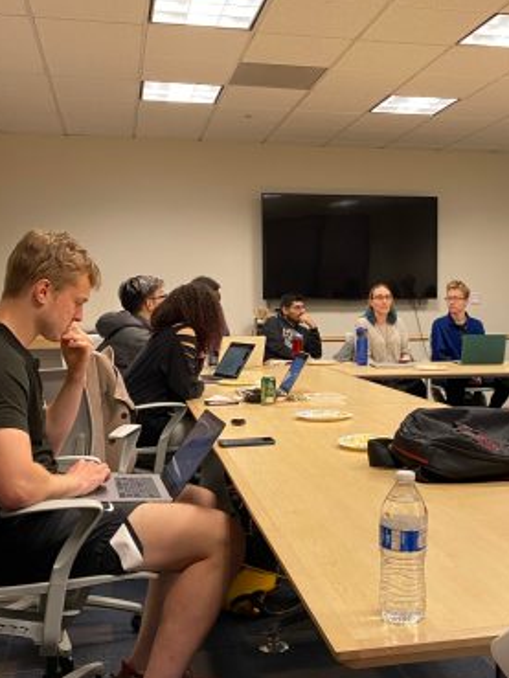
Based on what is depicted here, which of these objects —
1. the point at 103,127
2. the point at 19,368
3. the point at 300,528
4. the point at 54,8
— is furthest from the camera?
the point at 103,127

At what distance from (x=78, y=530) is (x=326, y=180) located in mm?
6570

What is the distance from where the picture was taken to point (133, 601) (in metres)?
3.05

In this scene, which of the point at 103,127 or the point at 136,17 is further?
the point at 103,127

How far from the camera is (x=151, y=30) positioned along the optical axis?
463 centimetres

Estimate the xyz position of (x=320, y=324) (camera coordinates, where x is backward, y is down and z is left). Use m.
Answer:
(-8.10, -0.15, -0.67)

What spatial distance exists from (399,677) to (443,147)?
21.4 ft

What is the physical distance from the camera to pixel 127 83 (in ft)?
18.9

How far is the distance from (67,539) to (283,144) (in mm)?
6482

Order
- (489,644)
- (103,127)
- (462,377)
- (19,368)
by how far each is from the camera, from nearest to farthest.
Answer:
(489,644), (19,368), (462,377), (103,127)

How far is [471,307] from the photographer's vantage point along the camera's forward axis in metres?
8.25

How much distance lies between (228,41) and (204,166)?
3.01 m

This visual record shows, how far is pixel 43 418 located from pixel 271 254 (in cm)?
587

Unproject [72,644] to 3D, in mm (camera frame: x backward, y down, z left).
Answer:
(-2777, 1026, 608)

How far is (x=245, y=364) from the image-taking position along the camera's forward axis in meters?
4.96

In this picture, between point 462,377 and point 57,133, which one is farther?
point 57,133

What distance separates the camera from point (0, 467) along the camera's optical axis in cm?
174

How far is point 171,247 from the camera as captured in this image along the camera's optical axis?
7806mm

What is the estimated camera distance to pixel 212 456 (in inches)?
101

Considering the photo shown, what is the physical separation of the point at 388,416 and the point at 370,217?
5250mm

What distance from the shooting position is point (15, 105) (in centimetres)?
643

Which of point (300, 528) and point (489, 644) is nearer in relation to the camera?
point (489, 644)

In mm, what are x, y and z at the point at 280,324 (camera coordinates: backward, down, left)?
(-6762, -125, -221)
